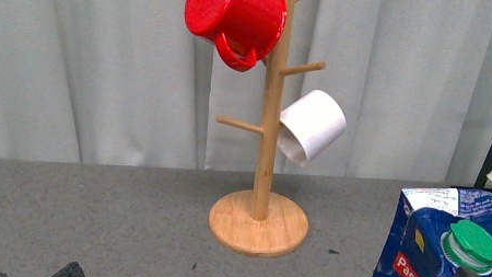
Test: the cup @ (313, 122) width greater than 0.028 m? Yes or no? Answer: yes
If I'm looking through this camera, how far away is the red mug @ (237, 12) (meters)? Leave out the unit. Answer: 0.371
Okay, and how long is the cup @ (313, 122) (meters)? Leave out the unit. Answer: 0.089
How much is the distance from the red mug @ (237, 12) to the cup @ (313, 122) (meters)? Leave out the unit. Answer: 0.169
